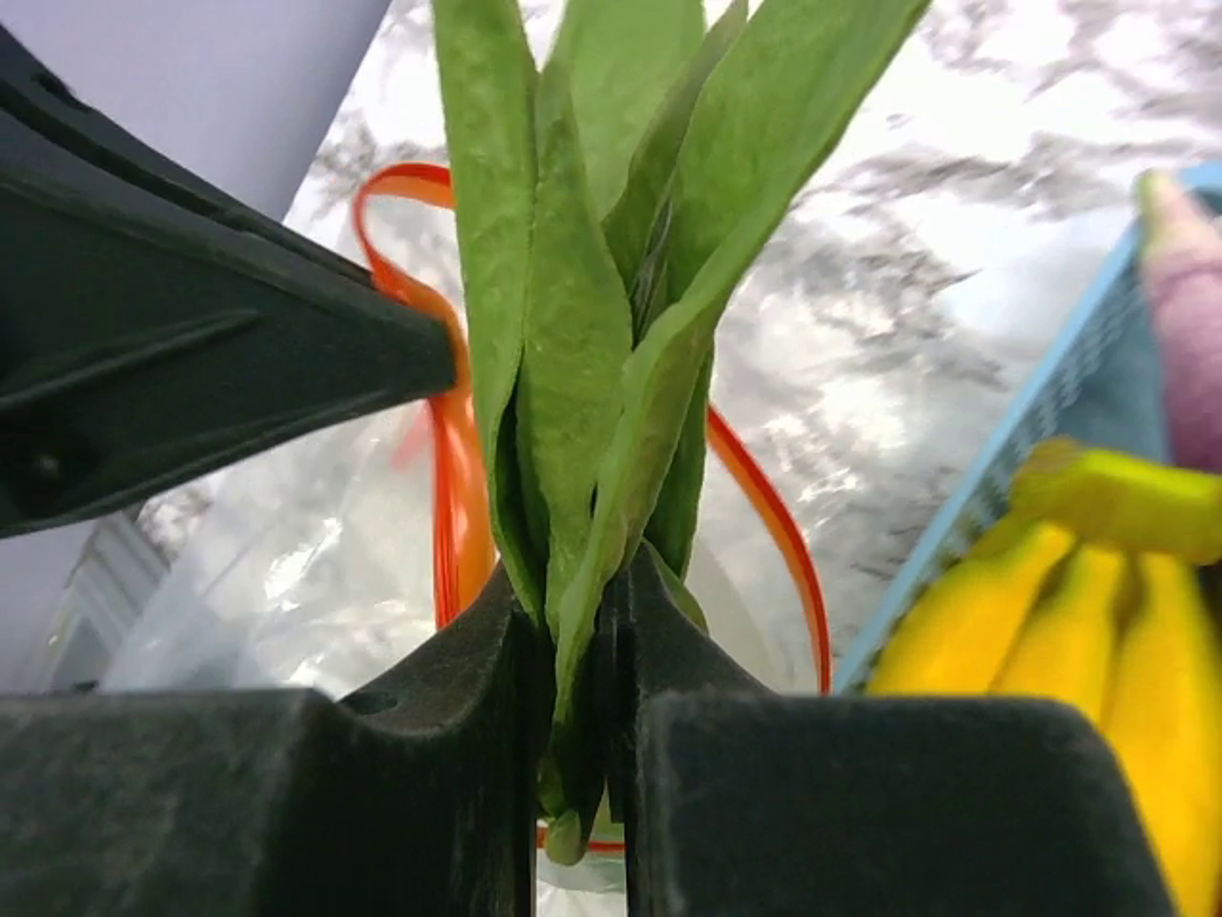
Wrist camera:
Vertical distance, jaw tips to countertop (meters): 0.234
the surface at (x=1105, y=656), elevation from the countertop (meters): 0.073
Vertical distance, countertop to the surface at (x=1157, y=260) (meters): 0.094
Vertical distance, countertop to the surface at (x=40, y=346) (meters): 0.303
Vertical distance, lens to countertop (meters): 0.362
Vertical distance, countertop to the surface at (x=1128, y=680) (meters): 0.074
